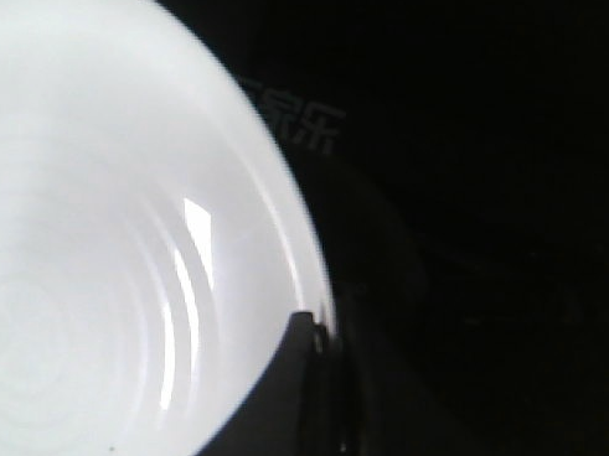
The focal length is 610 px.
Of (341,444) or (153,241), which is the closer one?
(341,444)

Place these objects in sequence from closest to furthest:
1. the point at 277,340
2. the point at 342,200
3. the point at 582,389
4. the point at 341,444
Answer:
the point at 341,444, the point at 277,340, the point at 582,389, the point at 342,200

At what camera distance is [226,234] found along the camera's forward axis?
0.13m

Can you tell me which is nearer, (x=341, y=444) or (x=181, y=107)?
(x=341, y=444)

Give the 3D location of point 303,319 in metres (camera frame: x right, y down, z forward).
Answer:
(0.000, 0.016, 0.108)

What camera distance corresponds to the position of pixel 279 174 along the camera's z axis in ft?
0.42

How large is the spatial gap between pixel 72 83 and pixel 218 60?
0.07 m

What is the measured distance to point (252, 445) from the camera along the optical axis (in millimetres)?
73

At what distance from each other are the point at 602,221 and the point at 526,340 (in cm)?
3.8

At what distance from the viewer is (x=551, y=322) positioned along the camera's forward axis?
0.545 feet

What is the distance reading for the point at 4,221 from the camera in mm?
146

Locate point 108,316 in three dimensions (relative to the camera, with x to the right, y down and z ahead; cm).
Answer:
(-4.4, 2.0, 14.0)

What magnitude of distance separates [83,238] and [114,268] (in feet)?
0.03

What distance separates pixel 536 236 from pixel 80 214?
0.12m

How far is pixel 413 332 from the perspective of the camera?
17.7cm

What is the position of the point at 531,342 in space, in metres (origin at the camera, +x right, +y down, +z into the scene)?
(0.062, 0.031, 0.167)

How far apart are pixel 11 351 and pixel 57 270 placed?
0.02 metres

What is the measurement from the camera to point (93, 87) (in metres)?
0.14

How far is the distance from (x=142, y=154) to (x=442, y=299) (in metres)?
0.09

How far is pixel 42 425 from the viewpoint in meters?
0.14

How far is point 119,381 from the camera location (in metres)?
0.14

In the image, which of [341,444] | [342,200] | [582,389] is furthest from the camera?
[342,200]
